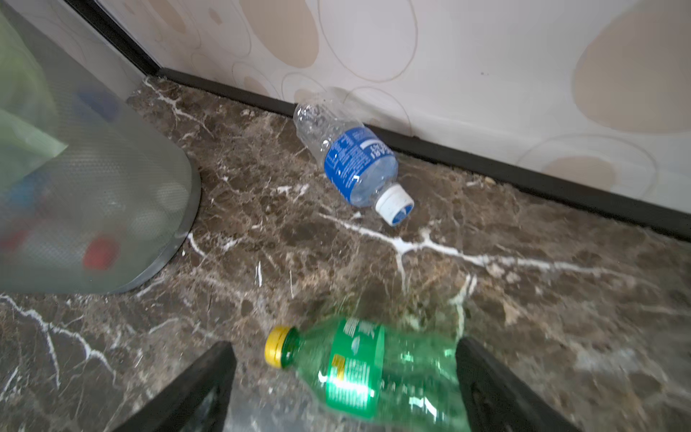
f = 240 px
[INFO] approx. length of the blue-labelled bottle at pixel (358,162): 0.157 m
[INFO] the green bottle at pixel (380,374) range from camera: 0.160 m
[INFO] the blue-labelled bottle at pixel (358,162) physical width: 0.059 m
